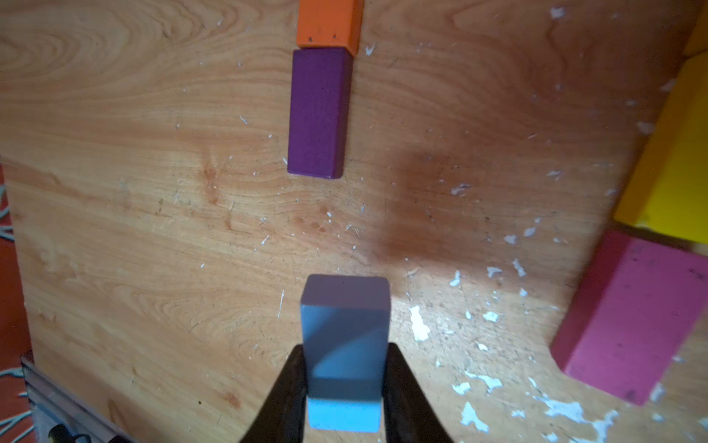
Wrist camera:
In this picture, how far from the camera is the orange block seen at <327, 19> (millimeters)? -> 121
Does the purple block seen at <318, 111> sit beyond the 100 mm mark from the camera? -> Yes.
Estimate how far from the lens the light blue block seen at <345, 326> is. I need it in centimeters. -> 8.0
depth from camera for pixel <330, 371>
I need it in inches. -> 3.4
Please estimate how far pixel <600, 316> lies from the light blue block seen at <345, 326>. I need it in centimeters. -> 10.4
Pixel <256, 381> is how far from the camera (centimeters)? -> 19.6
